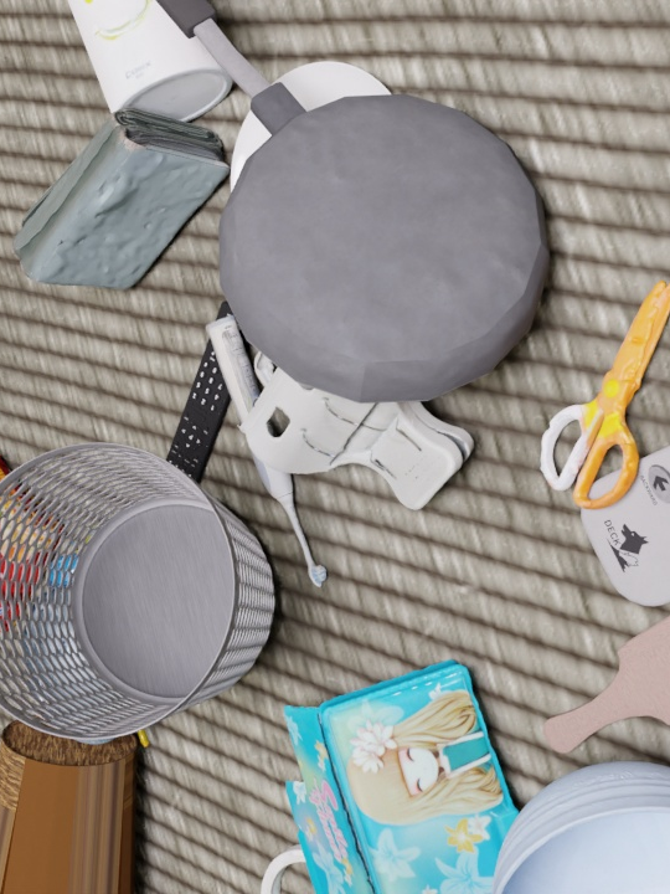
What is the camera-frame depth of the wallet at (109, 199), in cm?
73.9
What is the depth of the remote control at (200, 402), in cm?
77.6
